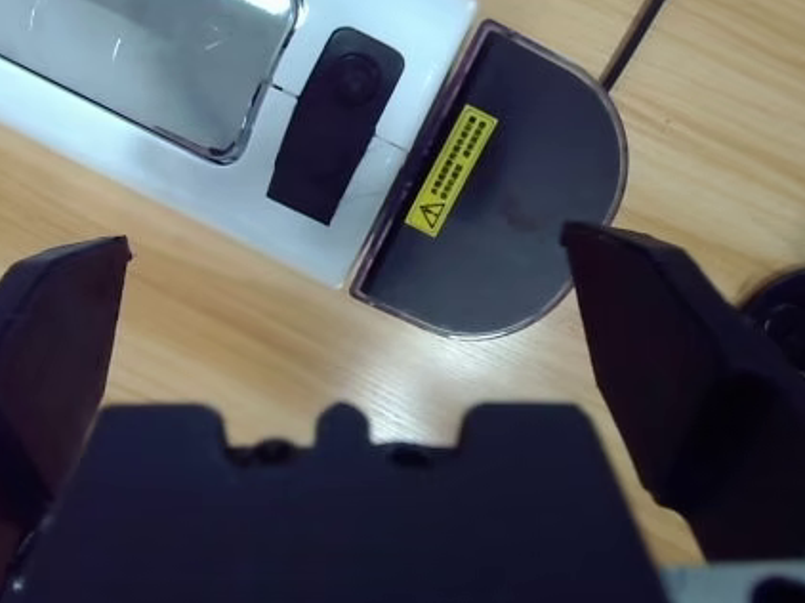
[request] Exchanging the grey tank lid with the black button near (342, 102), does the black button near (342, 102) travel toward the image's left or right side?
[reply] right
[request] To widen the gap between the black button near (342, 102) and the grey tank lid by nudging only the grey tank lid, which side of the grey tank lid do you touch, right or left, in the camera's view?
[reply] left
